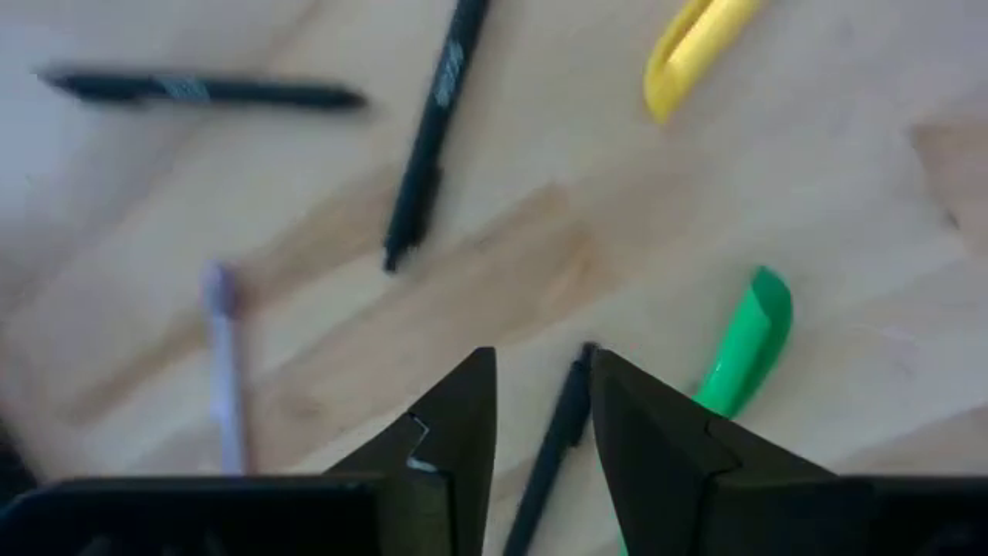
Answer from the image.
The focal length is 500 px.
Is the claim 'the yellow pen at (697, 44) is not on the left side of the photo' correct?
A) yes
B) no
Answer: A
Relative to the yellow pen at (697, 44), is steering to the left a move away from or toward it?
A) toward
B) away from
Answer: B
